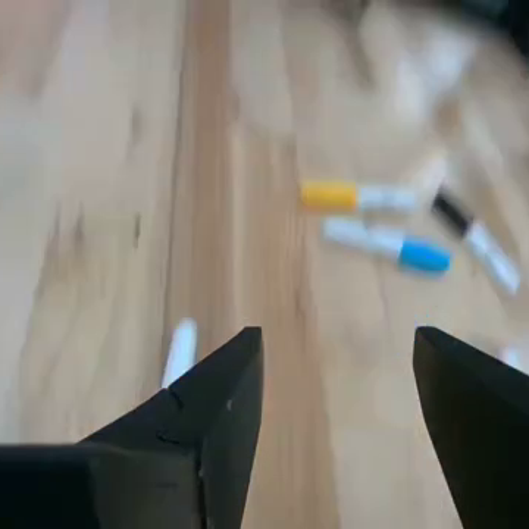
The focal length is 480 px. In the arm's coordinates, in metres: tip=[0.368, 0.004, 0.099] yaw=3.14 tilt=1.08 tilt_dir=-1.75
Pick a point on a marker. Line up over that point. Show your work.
Marker: at (419, 256)
Going straight down, the gripper lands at: (241, 487)
Gap right in the picture ≈ 0.097 m
Gap up in the picture ≈ 0.140 m
Picture right, in the arm's axes = (cos(yaw), sin(yaw)) = (cos(3.14), sin(3.14)) = (-1.000, 0.002)
Picture up, in the arm's axes = (-sin(yaw), cos(yaw)) = (-0.002, -1.000)
Move = gap right · picture right + gap up · picture up = 0.097 · (-1.000, 0.002) + 0.140 · (-0.002, -1.000) = (-0.097, -0.140) m
Goal = tip + move = (0.368, 0.004) + (-0.097, -0.140) = (0.271, -0.136) m
Length of the move = √((-0.097)² + (-0.140)²) = 0.170 m
Lined up before moving (within 0.02 m)? 0.170 ≥ 0.02, so no
